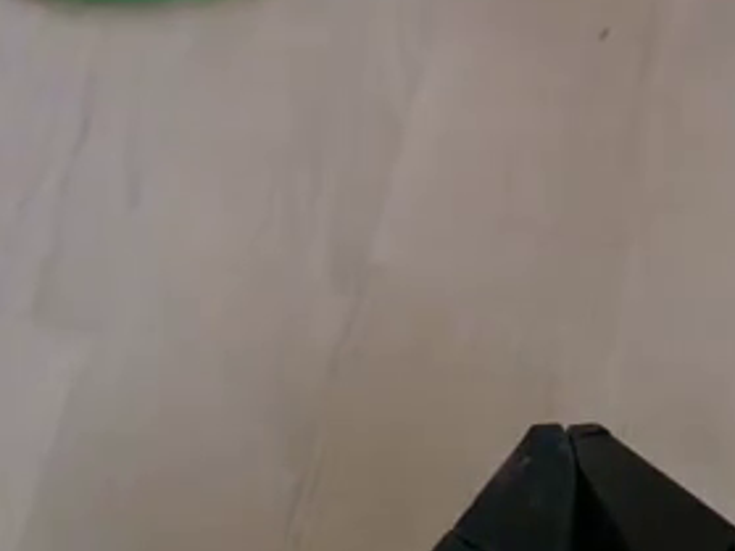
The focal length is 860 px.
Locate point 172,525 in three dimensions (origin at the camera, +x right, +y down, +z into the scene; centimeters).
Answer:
(-3.6, 4.7, 16.3)

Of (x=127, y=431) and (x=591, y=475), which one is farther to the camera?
(x=127, y=431)

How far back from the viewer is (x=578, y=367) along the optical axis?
0.562ft

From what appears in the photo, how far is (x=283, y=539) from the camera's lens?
0.534 feet

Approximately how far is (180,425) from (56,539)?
3.0 centimetres

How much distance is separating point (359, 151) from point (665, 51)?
7.2cm

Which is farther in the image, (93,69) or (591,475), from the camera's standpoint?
(93,69)

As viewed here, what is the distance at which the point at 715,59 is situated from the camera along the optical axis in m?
0.19

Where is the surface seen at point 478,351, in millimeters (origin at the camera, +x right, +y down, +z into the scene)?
(23, 16, 171)

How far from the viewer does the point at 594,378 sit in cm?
17.1

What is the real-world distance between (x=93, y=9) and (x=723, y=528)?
0.521 ft

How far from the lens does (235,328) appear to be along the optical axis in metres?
0.17

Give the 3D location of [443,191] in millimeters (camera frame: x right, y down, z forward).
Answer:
(16, -17, 177)

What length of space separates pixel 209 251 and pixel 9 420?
0.159 feet

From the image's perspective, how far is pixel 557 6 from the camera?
0.19m

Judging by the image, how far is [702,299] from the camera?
6.90 inches

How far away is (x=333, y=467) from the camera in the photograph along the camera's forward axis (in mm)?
166

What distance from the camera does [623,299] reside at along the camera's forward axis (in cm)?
17.4

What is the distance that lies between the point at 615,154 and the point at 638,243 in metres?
0.02

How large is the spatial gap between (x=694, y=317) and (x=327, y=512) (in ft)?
0.28
